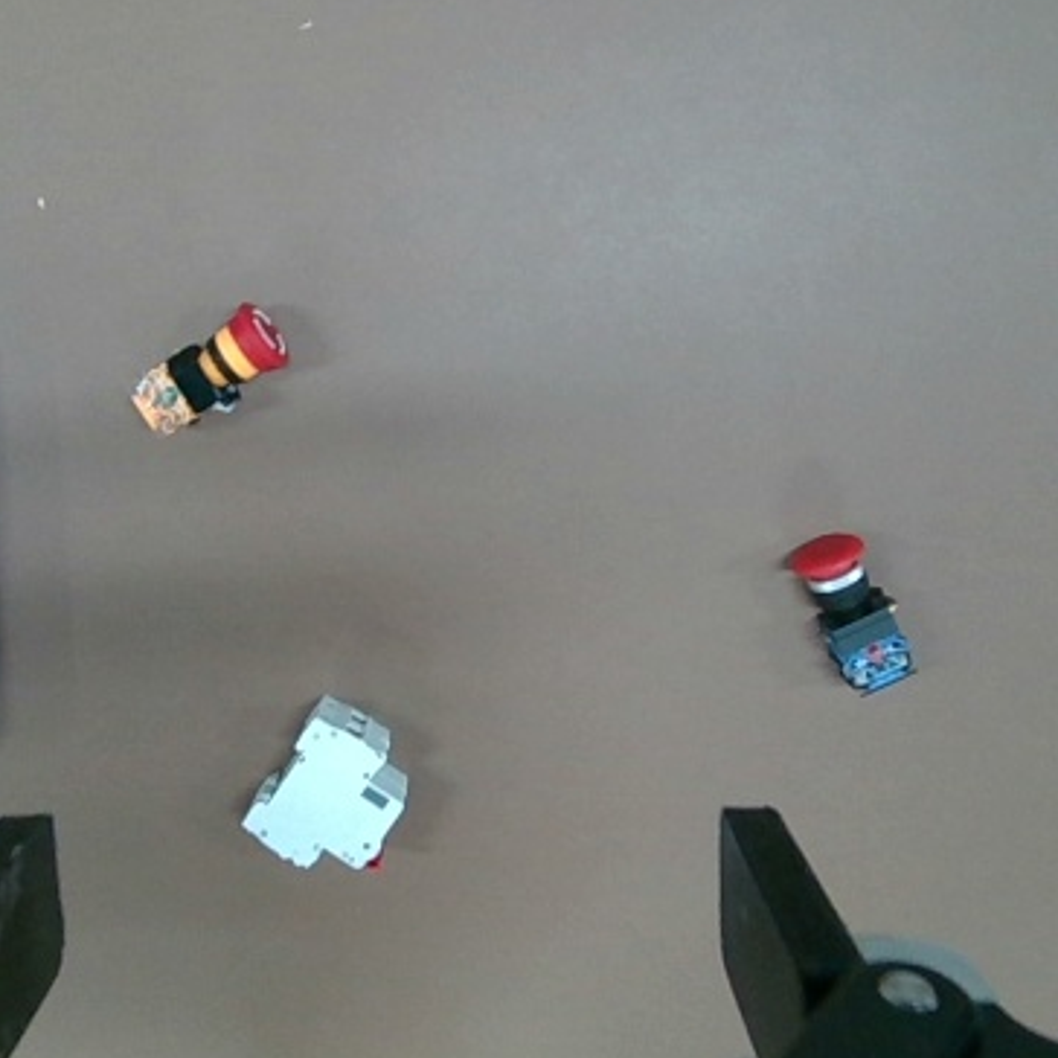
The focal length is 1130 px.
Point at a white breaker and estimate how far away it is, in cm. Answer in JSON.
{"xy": [326, 792], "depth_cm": 58.3}
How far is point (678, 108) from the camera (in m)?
0.573
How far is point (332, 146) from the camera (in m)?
0.581
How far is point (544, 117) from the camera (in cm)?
57.6
